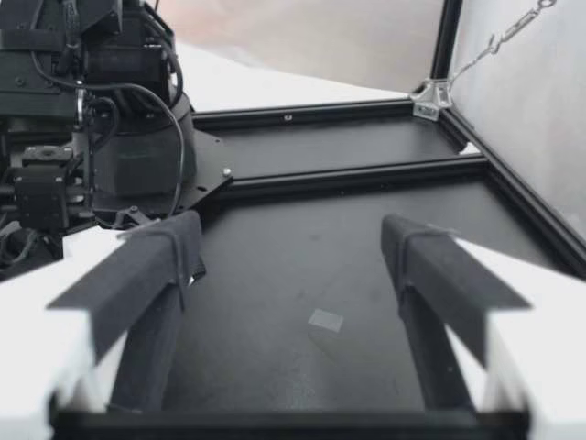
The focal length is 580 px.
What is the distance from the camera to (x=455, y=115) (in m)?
0.797

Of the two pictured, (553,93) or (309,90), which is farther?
(309,90)

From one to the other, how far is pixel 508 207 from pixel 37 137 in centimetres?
57.4

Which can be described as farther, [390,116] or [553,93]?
[390,116]

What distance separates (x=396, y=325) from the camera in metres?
0.508

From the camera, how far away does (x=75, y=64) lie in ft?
1.197

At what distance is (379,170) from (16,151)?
1.447 ft

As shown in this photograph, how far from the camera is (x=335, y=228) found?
2.023 feet

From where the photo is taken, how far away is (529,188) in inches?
25.69

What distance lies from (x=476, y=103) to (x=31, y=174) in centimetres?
57.7

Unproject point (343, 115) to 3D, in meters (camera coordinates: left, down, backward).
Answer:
(-0.074, -0.155, -0.809)

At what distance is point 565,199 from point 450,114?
0.242m

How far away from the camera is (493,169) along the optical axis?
696mm

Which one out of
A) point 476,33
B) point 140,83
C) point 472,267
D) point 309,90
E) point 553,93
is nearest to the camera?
point 472,267

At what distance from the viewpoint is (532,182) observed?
0.654 m

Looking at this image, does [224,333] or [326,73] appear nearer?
[224,333]

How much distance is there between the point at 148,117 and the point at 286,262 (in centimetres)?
19.6

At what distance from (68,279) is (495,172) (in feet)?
2.214

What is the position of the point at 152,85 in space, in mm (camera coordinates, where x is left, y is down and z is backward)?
(124, -128, -525)

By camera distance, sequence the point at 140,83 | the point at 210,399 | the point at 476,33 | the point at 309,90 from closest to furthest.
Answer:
the point at 210,399 < the point at 140,83 < the point at 476,33 < the point at 309,90

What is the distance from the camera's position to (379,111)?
82.0 cm

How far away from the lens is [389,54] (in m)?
0.843

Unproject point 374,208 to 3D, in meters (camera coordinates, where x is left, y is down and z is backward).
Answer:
(-0.094, -0.022, -0.649)
